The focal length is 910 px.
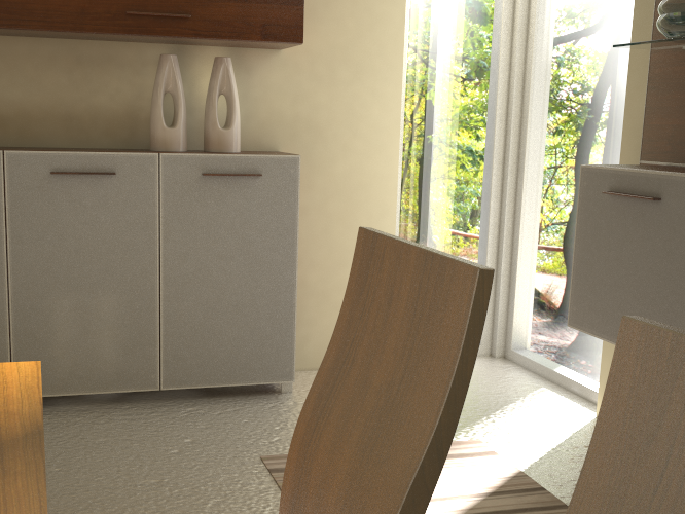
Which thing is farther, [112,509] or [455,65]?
[455,65]

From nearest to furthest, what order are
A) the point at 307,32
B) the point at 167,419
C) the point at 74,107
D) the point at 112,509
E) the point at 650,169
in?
the point at 112,509
the point at 650,169
the point at 167,419
the point at 74,107
the point at 307,32

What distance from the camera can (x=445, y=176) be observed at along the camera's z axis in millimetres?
4482

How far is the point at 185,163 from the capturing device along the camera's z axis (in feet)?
11.8

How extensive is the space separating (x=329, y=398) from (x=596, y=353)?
2.98m

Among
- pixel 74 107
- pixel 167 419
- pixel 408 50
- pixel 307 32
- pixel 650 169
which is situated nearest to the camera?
pixel 650 169

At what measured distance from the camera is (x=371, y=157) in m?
4.22

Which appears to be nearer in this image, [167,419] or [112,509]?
[112,509]

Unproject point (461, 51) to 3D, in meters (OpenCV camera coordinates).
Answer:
(0.56, -0.97, 4.41)

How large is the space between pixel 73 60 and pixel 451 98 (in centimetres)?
176

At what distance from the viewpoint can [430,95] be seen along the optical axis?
14.4 feet

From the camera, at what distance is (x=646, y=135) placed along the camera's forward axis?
338 centimetres

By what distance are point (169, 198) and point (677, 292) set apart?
1923 mm

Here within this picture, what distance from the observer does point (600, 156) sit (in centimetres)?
391

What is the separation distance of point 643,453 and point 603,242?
2476mm

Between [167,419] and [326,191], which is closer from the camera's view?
[167,419]

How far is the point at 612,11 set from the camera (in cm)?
383

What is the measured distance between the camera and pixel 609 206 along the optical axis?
3013 mm

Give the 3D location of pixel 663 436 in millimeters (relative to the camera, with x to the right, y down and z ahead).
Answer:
(225, 126, 644)

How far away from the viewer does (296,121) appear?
4.08 metres

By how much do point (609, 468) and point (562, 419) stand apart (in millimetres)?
3120

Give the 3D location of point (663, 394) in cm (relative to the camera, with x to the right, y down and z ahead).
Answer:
(23, 10, 65)

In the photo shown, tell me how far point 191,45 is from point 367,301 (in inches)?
116
